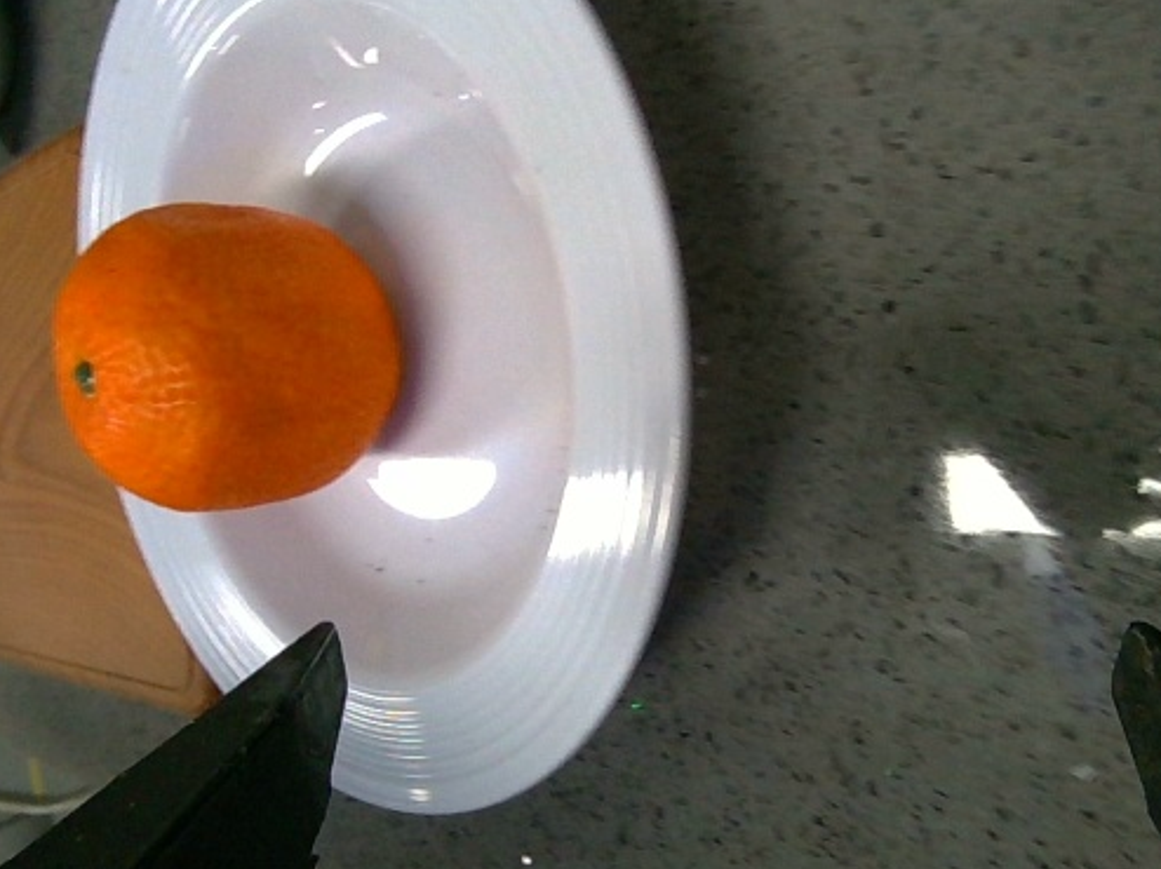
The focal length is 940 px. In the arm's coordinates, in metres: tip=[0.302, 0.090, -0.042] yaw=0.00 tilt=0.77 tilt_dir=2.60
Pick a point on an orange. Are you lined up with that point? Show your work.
Orange: pixel (226, 351)
Going straight down, the gripper lands at: (966, 520)
Offset right in the picture ~ -0.126 m
Offset up in the picture ~ 0.025 m
Picture right, in the arm's axes = (cos(yaw), sin(yaw)) = (cos(0.00), sin(0.00)) = (1.000, 0.000)
Picture up, in the arm's axes = (-sin(yaw), cos(yaw)) = (0.000, 1.000)
Move = offset right * picture right + offset up * picture up = -0.126 * (1.000, 0.000) + 0.025 * (0.000, 1.000) = (-0.126, 0.025) m
Target = tip + move = (0.302, 0.090) + (-0.126, 0.025) = (0.176, 0.115) m
Length of the move = sqrt((-0.126)**2 + 0.025**2) = 0.128 m
Lined up (within 0.02 m)? 0.128 >= 0.02, so no
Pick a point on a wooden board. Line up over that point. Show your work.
Wooden board: pixel (45, 585)
Going straight down, the gripper lands at: (966, 520)
Offset right in the picture ~ -0.369 m
Offset up in the picture ~ -0.087 m
Picture right, in the arm's axes = (cos(yaw), sin(yaw)) = (cos(0.00), sin(0.00)) = (1.000, 0.000)
Picture up, in the arm's axes = (-sin(yaw), cos(yaw)) = (0.000, 1.000)
Move = offset right * picture right + offset up * picture up = -0.369 * (1.000, 0.000) + (-0.087) * (0.000, 1.000) = (-0.369, -0.087) m
Target = tip + move = (0.302, 0.090) + (-0.369, -0.087) = (-0.067, 0.003) m
Length of the move = sqrt((-0.369)**2 + (-0.087)**2) = 0.379 m
Lined up already (within 0.02 m)? 0.379 >= 0.02, so no
